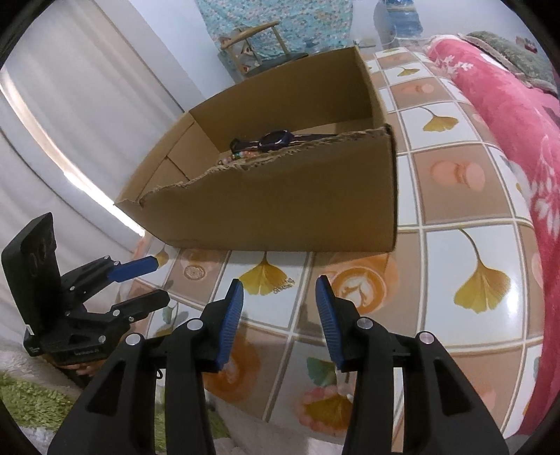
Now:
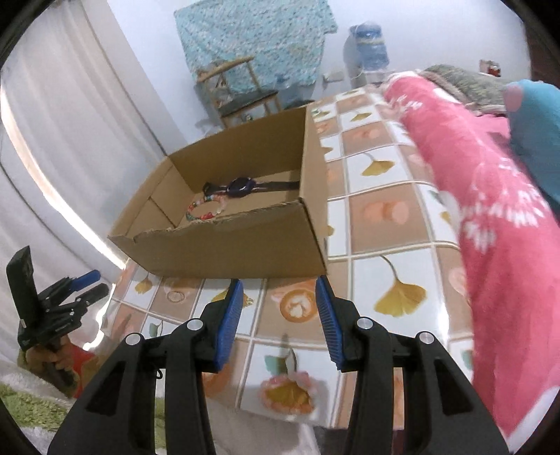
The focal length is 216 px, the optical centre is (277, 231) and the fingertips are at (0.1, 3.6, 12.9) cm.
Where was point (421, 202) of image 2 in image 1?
[496, 167]
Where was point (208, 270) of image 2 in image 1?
[234, 240]
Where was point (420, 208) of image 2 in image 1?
[497, 174]
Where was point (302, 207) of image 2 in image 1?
[388, 139]
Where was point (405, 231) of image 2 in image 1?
[484, 200]
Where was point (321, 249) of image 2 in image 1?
[395, 210]
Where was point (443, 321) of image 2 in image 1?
[523, 319]
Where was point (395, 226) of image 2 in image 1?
[471, 193]
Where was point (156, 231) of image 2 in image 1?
[165, 188]
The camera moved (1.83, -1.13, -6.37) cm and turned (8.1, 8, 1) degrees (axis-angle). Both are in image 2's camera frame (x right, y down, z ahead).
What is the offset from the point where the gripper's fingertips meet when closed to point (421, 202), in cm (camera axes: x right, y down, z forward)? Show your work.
Same point in image 1: (496, 167)
Lens distortion: too large to triangulate
Estimated depth ~ 22.1 cm
Right of the camera ~ 17.8 cm
Down from the camera ~ -3.6 cm
Offset = (right, down, depth) - fingertips = (17.8, -3.6, 22.1) - (0.1, 3.6, 12.9) = (17.7, -7.2, 9.2) cm
Would closing now pinch that exact spot? no
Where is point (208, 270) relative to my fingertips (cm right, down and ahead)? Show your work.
Same point in image 1: (234, 240)
Lens distortion: small
Corrected for the turn = (234, 240) rotated by (-8.1, -8, -1) degrees = (201, 273)
Shift in x = 201 - 208 = -7 px, too small to triangulate
Estimated depth ~ 26.2 cm
Right of the camera ~ -8.9 cm
Down from the camera ~ 5.0 cm
Offset = (right, down, depth) - fingertips = (-8.9, 5.0, 26.2) - (0.1, 3.6, 12.9) = (-9.0, 1.4, 13.3) cm
Would closing now pinch that exact spot? no
